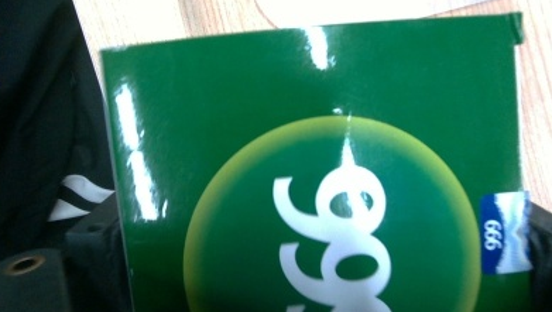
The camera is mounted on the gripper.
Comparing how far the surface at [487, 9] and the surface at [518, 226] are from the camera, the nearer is the surface at [518, 226].
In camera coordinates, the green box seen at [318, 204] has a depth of 55 mm.
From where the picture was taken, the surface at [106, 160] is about 224 mm away.
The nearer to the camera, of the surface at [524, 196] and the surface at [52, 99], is the surface at [524, 196].
